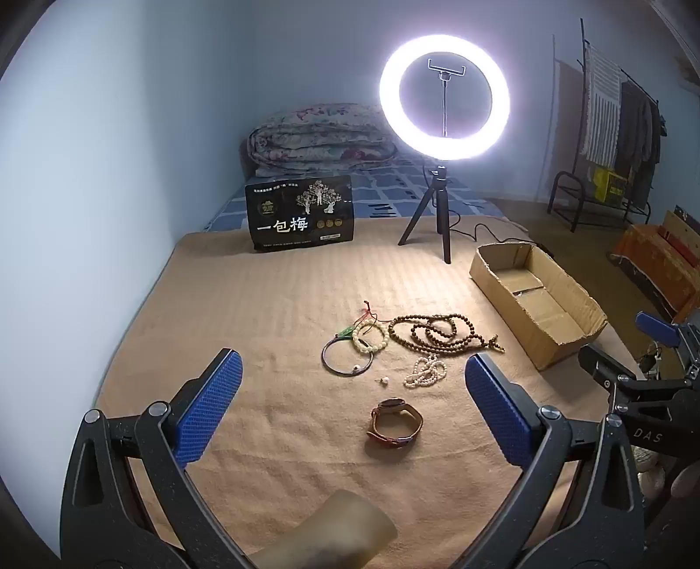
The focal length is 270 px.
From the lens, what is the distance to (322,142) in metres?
1.129

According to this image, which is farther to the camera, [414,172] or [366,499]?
[414,172]

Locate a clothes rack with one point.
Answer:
(613, 131)

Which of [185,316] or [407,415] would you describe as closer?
[407,415]

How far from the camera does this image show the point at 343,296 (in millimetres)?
472

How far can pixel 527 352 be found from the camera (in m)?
0.339

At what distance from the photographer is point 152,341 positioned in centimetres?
36.8

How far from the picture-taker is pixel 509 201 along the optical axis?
1854 millimetres

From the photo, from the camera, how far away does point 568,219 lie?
1530 mm

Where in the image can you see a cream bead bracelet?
(370, 336)

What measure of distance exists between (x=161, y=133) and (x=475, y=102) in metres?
0.722

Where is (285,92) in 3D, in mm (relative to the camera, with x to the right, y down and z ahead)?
(-385, -1079, 1287)

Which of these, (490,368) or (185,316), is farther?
(185,316)

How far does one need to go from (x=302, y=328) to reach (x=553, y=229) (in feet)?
6.087

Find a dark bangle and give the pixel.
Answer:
(348,361)

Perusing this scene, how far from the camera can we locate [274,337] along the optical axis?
396mm

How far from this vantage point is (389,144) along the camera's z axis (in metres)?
1.161

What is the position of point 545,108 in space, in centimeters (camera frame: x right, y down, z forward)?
(152.9, -131.7, 139.1)

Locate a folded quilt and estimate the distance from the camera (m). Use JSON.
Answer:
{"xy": [320, 138], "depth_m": 1.115}

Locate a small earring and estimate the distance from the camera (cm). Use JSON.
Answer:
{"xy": [384, 381], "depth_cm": 32.7}

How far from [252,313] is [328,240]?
25.7 cm

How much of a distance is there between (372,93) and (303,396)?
5.331ft

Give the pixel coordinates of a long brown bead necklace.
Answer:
[442,335]
